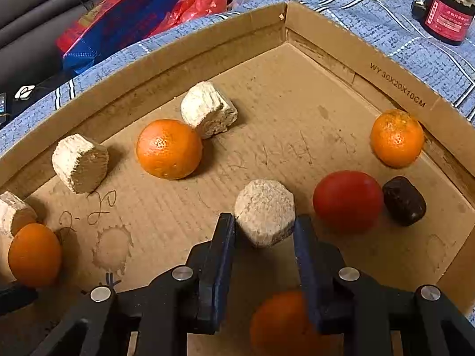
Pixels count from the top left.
The breadth of the octagonal block at pixel [265, 218] is about 1.1 inches.
The shallow cardboard tray at pixel [461, 128] is at a depth of 4.7 inches.
The z-distance from the camera to the octagonal block at pixel [265, 218] is 4.5 inches.
The camera sees the red tomato-like fruit at pixel [348, 202] at a depth of 4.4 inches.
